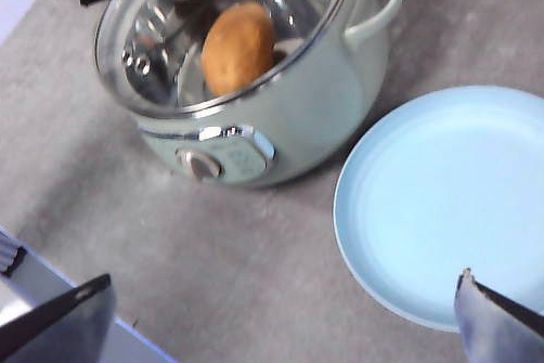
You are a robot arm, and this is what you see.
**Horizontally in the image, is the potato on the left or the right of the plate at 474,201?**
left

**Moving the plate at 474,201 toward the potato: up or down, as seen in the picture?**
up

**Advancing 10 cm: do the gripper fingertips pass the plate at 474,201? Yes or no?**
no

